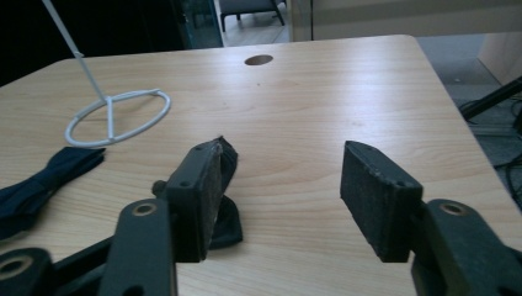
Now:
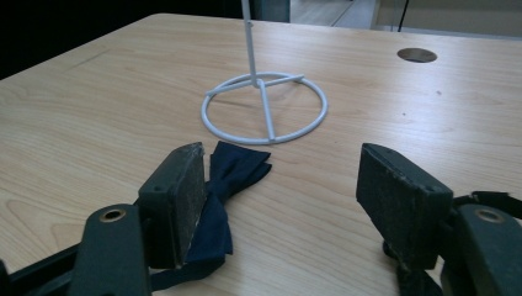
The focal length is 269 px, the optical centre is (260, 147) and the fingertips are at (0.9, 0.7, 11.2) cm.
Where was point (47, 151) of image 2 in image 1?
out of view
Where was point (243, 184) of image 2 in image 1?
[73, 172]
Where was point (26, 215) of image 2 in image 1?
out of view
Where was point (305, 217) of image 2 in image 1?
[116, 186]
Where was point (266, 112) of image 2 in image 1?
[109, 120]
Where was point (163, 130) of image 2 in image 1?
[30, 149]
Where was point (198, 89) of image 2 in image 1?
[72, 114]
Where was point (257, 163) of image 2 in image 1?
[85, 156]
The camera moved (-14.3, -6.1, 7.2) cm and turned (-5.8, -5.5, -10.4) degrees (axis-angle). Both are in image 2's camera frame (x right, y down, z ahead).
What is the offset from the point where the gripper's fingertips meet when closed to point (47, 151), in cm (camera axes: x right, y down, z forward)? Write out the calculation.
Same point in image 1: out of view, so can't triangulate
Estimated depth: about 26.4 cm
Right of the camera: about -21.2 cm
Down from the camera: about 0.3 cm
Offset = (right, down, depth) - fingertips = (-21.2, 0.3, 26.4) - (0.9, 0.7, 11.2) = (-22.1, -0.4, 15.2) cm
Between the fingers? no
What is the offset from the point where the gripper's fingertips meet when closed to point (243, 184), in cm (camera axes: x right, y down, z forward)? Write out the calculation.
Same point in image 1: (73, 172)
Lens distortion: small
Corrected for the turn = (73, 172) rotated by (5.8, 5.5, 10.4) degrees = (110, 114)
Disparity in x = 110 - 243 = -133 px
Pixels from centre = 110 - 260 = -150 px
Depth = (focal length * move right - pixels from centre * move ahead) / disparity = (269 * (-14.3) - (-150) * 7.2) / (-133) = (-3846.7 - (-1080)) / (-133) = -2766.7 / (-133) = 20.8 cm
Right of the camera = (x - centre x) * depth / focal length = (243 - 260) * 20.8 / 269 = -1.3 cm
Down from the camera = (y - centre y) * depth / focal length = (184 - 147) * 20.8 / 269 = 2.9 cm
Offset = (right, down, depth) - fingertips = (-1.3, 2.9, 20.8) - (0.9, 0.7, 11.2) = (-2.2, 2.2, 9.6) cm
Between the fingers? no
